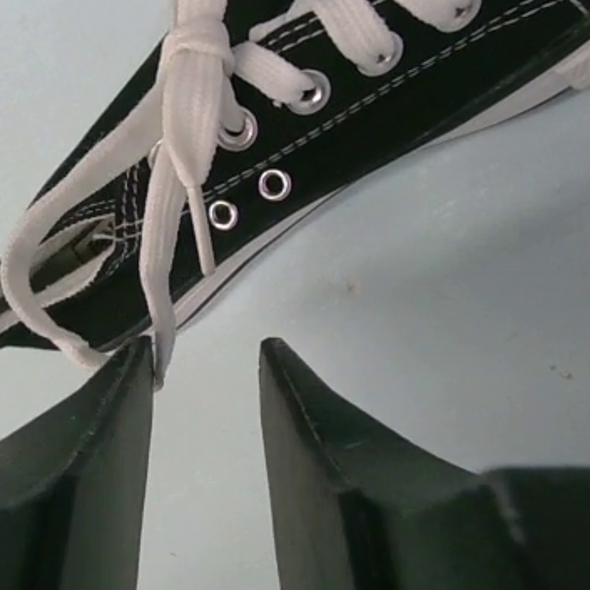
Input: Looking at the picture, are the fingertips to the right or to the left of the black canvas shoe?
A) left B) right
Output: A
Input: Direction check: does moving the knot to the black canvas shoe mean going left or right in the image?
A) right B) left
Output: A
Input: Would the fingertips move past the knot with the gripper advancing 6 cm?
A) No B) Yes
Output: B
